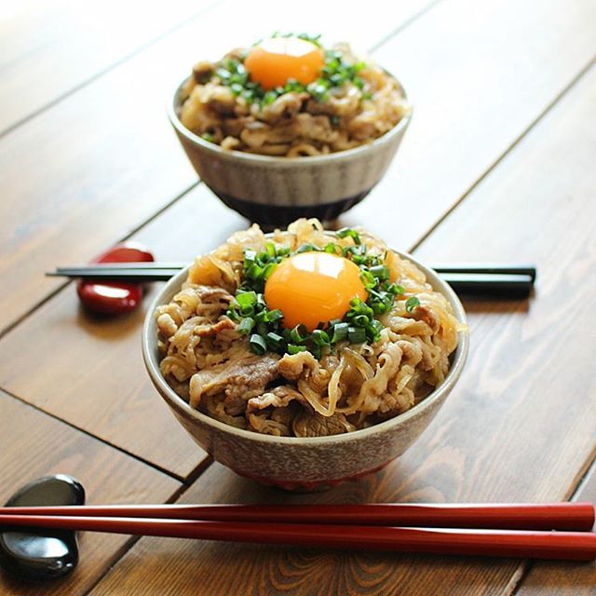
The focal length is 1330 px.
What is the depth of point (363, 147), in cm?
64.6
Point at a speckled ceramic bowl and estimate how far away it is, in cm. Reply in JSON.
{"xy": [304, 451], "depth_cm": 49.5}
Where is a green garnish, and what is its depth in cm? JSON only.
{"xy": [335, 329], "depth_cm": 51.7}
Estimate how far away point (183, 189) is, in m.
0.744
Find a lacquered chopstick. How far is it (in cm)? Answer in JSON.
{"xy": [452, 274], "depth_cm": 65.0}
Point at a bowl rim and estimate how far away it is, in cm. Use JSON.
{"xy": [329, 439], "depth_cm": 49.2}
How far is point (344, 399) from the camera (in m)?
0.513
